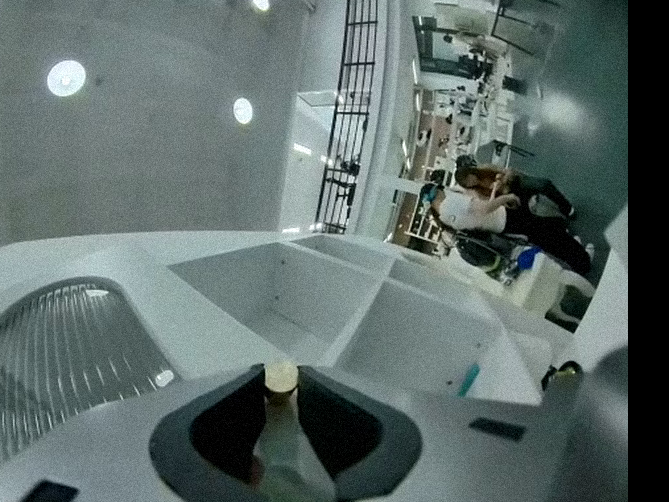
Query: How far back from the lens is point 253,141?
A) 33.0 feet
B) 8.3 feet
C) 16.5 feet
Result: C
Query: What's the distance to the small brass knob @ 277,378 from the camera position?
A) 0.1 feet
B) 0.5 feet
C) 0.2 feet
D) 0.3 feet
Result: D
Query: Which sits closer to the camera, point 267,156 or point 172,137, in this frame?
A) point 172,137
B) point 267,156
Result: A
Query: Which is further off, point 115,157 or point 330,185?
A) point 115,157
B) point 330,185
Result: B
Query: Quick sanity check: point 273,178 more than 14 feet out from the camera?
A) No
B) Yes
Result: B
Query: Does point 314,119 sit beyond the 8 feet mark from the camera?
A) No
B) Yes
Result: B
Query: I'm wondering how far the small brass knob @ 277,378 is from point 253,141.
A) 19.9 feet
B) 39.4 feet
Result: A
